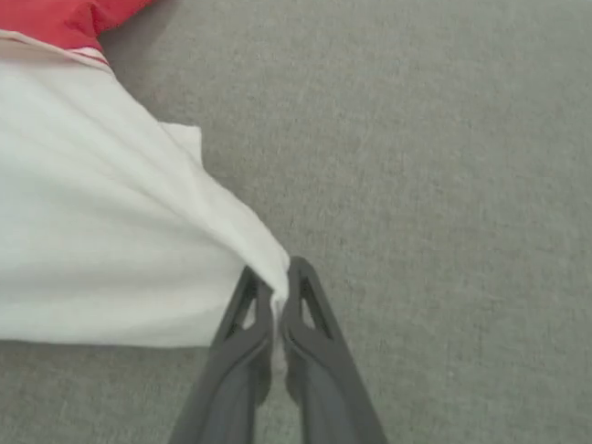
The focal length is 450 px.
> Find the distance between pixel x=174, y=6 and the camera. Measure in centimeters.
27.4 centimetres.
> Find the distance between pixel x=580, y=339 and the camera. Measure in centimeters.
18.6 centimetres.
> Find the distance between pixel x=11, y=152 and the camera. Measure in centimeters.
12.4 centimetres.
> Find the distance between pixel x=558, y=43 and the camera. Measure in centimeters.
29.7 centimetres.
> Find the distance between pixel x=549, y=256 and the camera. Measure in centimeters.
20.7 centimetres.
> Find the distance between pixel x=469, y=132 and the camera. Measure in centimeters.
24.6 centimetres.
